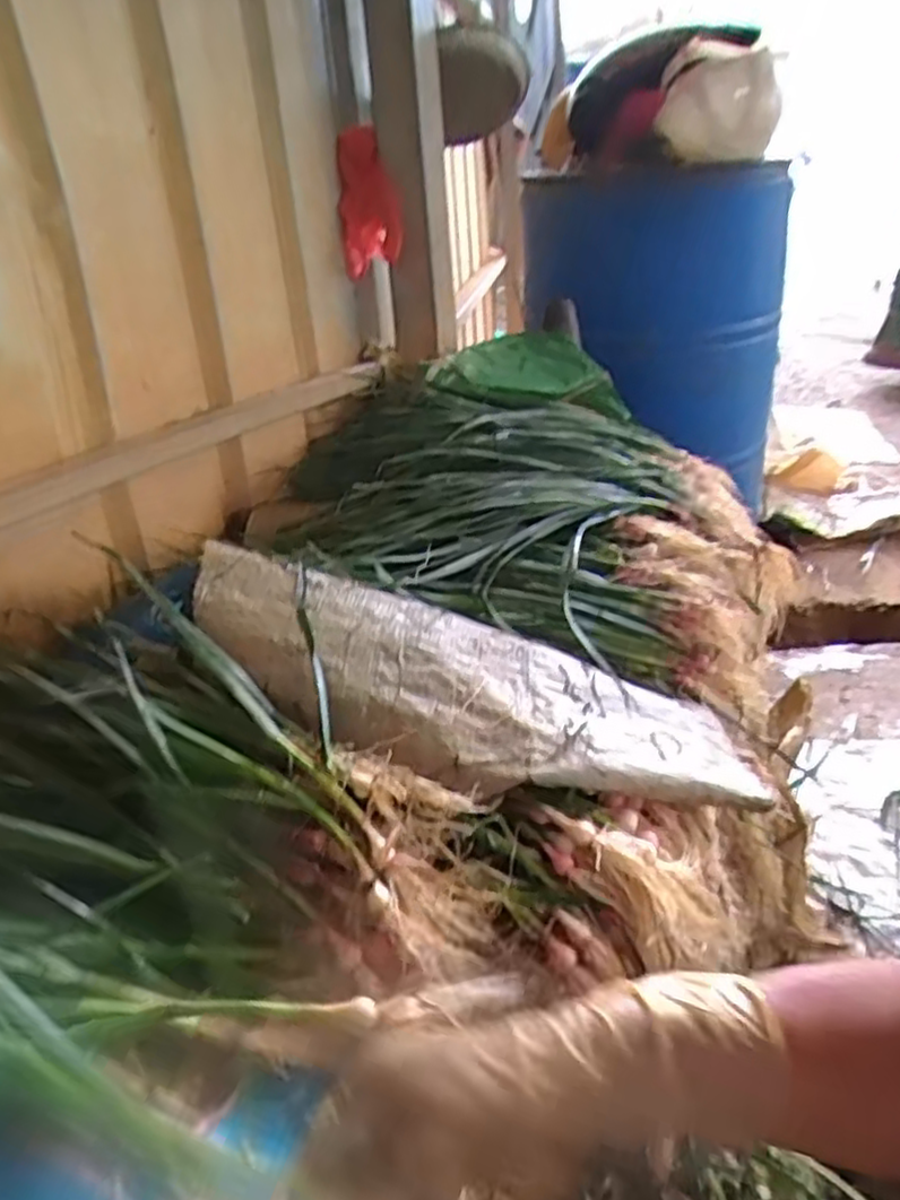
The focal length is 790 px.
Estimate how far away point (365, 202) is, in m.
1.23
